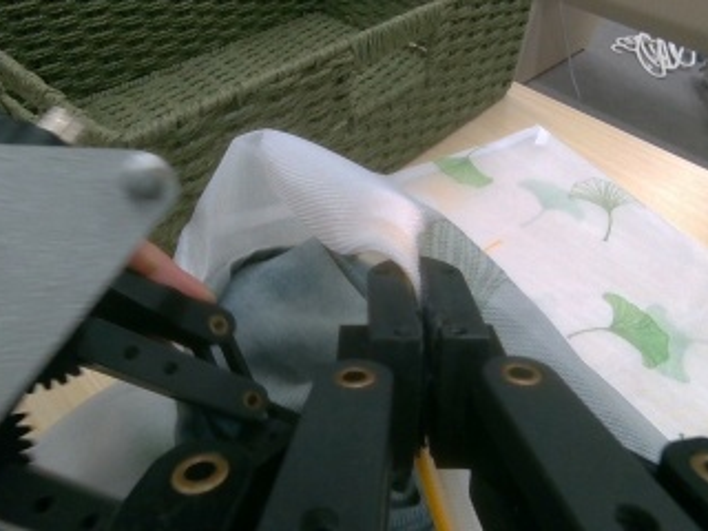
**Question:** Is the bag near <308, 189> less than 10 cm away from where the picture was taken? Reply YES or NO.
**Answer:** NO.

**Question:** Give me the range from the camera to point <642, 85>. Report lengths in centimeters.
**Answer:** ~182 cm.

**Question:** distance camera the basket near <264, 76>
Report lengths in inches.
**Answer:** ~9 in.

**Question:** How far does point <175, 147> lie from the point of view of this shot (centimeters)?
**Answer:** ~22 cm.

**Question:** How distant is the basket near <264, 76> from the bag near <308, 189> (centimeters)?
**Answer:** ~12 cm.

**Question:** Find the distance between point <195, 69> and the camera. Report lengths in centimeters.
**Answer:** ~47 cm.

